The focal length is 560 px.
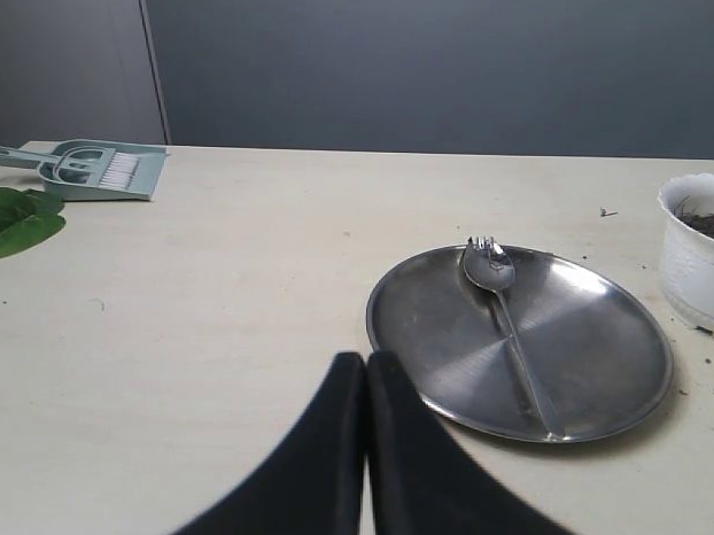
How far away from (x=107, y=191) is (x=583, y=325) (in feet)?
1.491

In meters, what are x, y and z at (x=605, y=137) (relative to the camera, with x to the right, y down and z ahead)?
(0.447, -0.235, 1.014)

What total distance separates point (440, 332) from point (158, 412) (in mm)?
195

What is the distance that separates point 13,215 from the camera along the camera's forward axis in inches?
20.48

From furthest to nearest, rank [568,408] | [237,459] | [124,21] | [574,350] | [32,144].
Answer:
[124,21]
[32,144]
[574,350]
[568,408]
[237,459]

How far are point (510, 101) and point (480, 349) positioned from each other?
2.299ft

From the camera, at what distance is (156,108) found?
3.375ft

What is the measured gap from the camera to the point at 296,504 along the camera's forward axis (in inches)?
2.62

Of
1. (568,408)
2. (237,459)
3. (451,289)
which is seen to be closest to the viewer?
(237,459)

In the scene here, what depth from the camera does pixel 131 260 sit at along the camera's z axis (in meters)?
0.484

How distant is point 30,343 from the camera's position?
0.397 meters

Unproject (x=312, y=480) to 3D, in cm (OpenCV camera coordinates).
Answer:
(-0.6, 2.7, 7.2)

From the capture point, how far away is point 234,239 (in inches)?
20.29

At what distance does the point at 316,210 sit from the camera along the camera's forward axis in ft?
1.848

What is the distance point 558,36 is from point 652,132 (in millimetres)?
257

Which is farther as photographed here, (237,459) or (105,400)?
(105,400)

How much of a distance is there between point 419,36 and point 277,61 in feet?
0.803

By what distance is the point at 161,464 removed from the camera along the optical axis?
31.9 centimetres

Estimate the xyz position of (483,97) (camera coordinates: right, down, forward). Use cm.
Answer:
(22.1, -29.8, 97.8)

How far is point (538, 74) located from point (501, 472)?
2.639 ft

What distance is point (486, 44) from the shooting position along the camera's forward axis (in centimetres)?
92.7

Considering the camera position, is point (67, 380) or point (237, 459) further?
point (67, 380)

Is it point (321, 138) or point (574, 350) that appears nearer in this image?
point (574, 350)
